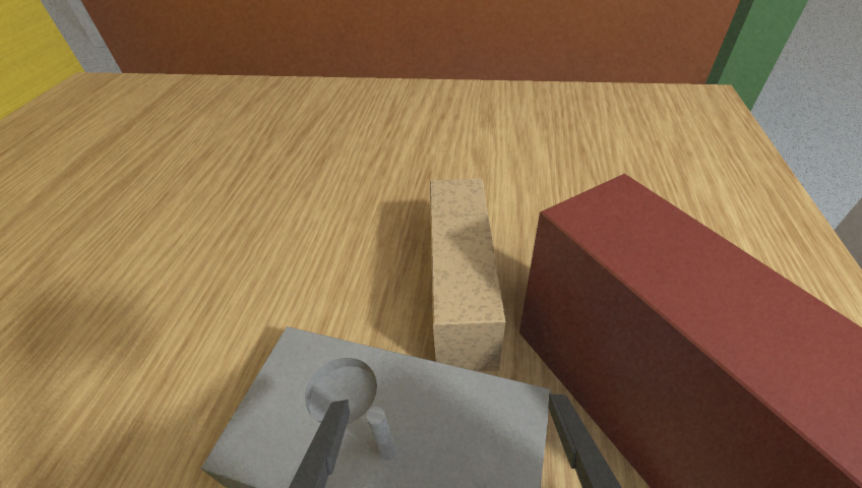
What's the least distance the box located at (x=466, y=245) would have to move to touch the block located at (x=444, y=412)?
About 0.7 centimetres.
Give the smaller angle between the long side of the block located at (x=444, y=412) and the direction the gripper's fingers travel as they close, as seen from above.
About 17°.
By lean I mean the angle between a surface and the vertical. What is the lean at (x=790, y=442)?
About 0°.
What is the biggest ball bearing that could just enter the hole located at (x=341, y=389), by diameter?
About 3.6 centimetres.
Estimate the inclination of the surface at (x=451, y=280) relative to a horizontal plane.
About 0°.
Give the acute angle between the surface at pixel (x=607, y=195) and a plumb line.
About 90°.
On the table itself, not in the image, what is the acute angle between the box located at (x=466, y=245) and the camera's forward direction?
About 2°.
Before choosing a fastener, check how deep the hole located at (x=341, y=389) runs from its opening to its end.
About 1.0 centimetres.
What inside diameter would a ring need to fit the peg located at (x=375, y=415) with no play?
About 0.7 centimetres.
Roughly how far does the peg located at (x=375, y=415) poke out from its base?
About 4.0 centimetres.
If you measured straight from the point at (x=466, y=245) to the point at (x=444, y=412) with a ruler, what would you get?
About 9.2 centimetres.
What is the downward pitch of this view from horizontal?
About 46°.
